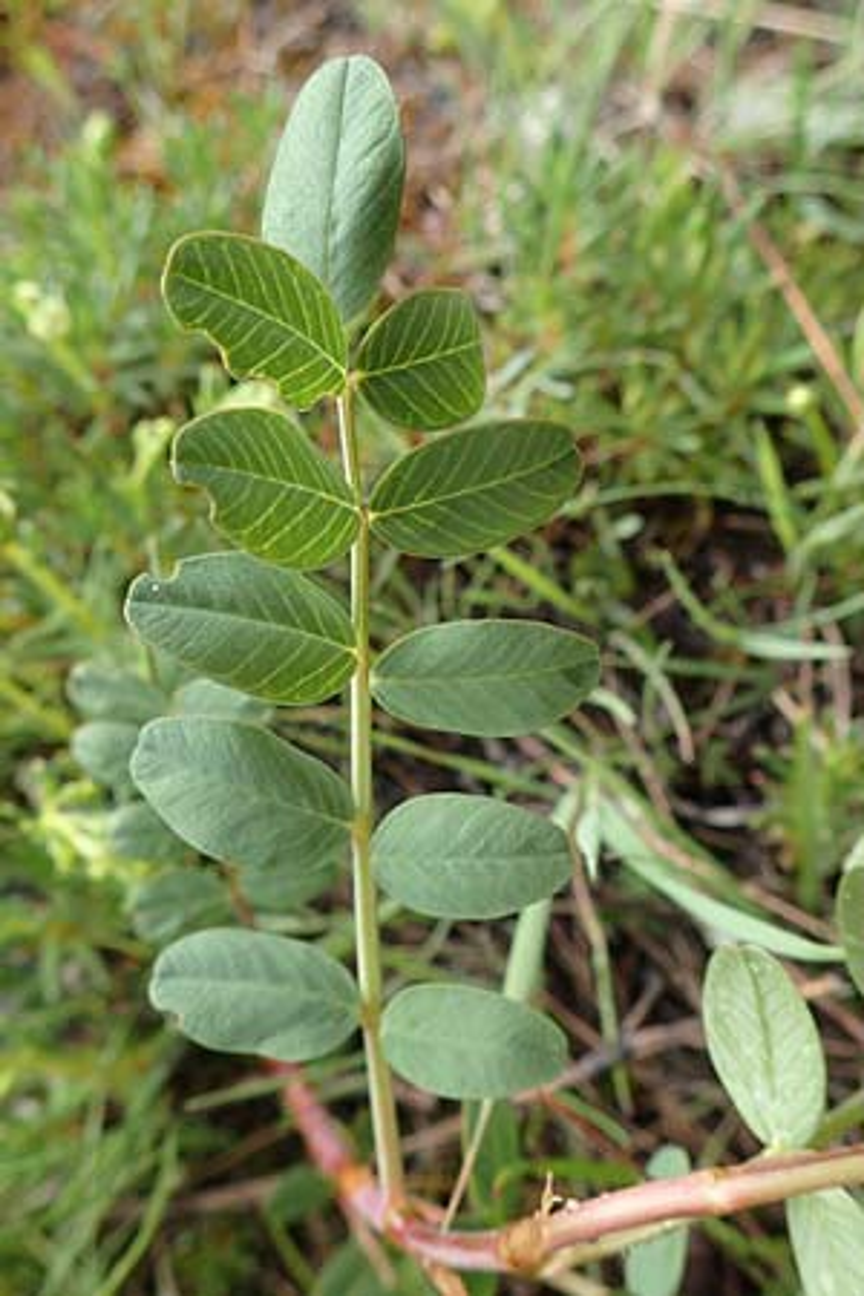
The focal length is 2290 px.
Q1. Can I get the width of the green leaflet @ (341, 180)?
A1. 0.9 cm

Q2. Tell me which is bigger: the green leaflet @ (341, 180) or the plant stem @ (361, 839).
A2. the plant stem

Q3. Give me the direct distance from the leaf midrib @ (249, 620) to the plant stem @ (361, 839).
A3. 2.4 cm

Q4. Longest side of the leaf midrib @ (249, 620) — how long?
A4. 1.5 cm

